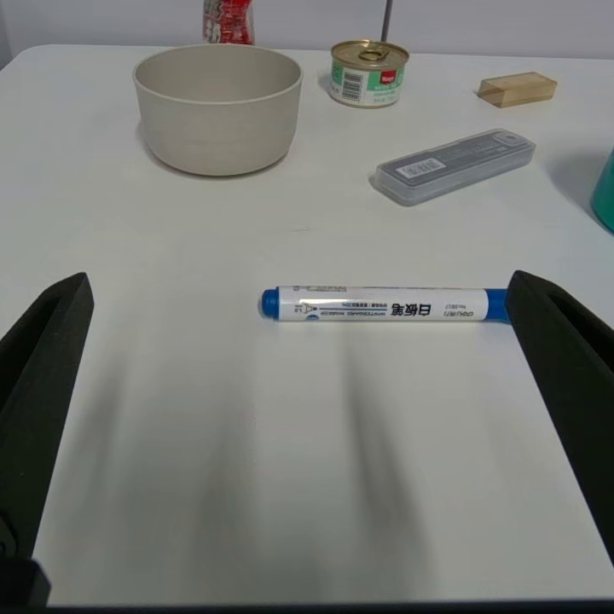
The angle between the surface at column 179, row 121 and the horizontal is 81 degrees.
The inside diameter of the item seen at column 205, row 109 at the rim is 105mm.
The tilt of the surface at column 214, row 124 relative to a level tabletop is 78 degrees.
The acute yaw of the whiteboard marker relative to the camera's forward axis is 83 degrees.
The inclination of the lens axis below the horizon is 41 degrees.
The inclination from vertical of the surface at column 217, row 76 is 13 degrees.
